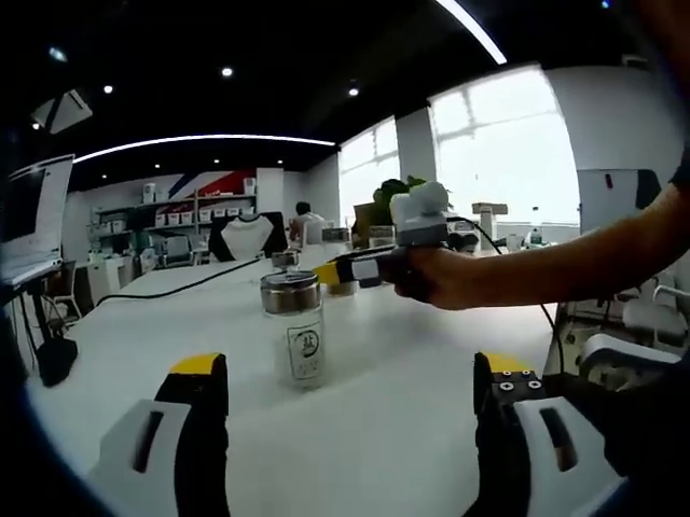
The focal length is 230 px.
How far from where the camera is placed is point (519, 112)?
1520mm

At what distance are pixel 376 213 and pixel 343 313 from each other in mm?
854

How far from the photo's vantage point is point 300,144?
15.071ft

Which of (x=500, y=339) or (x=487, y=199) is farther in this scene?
(x=487, y=199)

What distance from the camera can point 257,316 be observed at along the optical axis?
31.5 centimetres

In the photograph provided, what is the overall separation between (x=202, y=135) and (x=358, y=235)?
11.206 feet

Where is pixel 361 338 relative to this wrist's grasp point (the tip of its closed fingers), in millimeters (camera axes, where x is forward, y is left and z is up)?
(119, -13, -41)

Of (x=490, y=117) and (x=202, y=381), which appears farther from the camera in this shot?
(x=490, y=117)

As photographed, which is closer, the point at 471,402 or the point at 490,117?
the point at 471,402

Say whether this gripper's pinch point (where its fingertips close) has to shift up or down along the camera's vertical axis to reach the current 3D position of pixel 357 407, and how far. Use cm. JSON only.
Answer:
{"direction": "down", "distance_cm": 5.5}

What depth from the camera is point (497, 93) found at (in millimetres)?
1645

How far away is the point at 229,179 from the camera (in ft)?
14.703

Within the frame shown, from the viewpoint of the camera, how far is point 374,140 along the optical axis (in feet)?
11.479

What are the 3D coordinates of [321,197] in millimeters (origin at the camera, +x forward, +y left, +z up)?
(5054, 708, 1372)

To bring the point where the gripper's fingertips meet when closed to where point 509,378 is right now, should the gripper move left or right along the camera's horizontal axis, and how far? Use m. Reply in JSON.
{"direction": "right", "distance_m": 0.070}

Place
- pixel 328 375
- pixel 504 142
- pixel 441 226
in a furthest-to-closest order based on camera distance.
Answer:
1. pixel 504 142
2. pixel 441 226
3. pixel 328 375

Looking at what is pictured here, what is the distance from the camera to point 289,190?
5.245m

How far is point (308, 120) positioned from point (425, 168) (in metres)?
2.262

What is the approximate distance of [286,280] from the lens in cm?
15.1

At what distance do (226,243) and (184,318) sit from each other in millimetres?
977

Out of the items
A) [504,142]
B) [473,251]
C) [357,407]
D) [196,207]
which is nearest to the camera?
[357,407]

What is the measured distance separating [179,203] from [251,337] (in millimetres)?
5287

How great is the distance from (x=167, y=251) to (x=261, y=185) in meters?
2.635

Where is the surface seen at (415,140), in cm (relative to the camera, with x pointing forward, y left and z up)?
(274.6, -86.6, 161.0)

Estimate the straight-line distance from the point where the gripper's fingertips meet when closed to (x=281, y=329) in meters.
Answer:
0.050

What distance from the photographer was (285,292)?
145 millimetres

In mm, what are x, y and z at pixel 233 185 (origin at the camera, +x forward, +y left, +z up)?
(4542, 2756, 1656)
